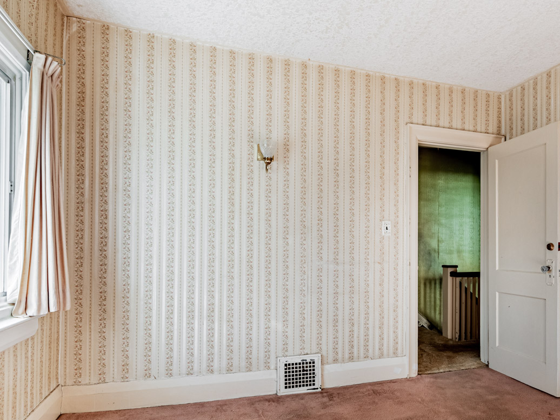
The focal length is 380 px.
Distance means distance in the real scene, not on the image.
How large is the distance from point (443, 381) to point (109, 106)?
3338 millimetres

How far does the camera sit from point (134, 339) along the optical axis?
2808 mm

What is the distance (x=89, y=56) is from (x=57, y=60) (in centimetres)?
63

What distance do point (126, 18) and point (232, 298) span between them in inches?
80.5

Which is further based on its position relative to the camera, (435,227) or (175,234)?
(435,227)

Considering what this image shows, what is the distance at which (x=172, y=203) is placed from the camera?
9.62 ft

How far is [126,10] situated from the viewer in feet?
9.14

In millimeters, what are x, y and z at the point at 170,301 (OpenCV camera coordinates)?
(-762, 674, 2866)

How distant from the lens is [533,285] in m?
2.80

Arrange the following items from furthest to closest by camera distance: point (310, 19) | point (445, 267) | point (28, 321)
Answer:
point (445, 267), point (310, 19), point (28, 321)

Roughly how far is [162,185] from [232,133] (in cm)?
64

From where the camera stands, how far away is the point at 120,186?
114 inches

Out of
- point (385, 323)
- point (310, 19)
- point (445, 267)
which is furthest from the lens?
point (445, 267)

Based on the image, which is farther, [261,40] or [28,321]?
[261,40]

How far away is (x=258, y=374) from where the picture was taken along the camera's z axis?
290 cm

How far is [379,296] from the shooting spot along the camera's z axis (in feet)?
10.4

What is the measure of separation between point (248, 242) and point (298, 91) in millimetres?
1290

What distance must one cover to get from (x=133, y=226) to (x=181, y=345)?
92 cm

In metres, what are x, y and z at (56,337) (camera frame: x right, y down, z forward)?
(-1.43, 0.85, 2.69)

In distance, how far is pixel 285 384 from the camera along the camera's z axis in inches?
114

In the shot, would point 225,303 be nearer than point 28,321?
No

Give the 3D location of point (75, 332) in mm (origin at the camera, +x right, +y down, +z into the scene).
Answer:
(-1353, 850, 2772)

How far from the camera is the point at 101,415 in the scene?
2.64 meters
